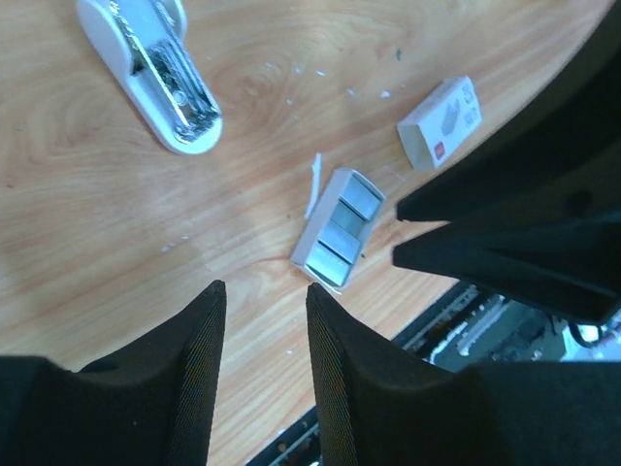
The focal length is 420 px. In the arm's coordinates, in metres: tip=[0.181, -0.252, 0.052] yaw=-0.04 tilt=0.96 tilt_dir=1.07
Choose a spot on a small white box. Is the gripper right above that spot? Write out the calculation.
Small white box: pixel (440, 123)
Going straight down, the gripper lands at: (210, 273)
Offset right in the image ~ 0.131 m
Offset up in the image ~ 0.080 m
Image right, in the arm's axes = (cos(yaw), sin(yaw)) = (cos(-0.04), sin(-0.04)) = (0.999, -0.040)
Image up, in the arm's axes = (-sin(yaw), cos(yaw)) = (0.040, 0.999)
Move = offset right * image right + offset up * image up = 0.131 * (0.999, -0.040) + 0.080 * (0.040, 0.999) = (0.134, 0.075) m
Goal = tip + move = (0.181, -0.252) + (0.134, 0.075) = (0.315, -0.177) m
Length of the move = sqrt(0.134**2 + 0.075**2) = 0.154 m
Lined up (within 0.02 m)? 0.154 >= 0.02, so no
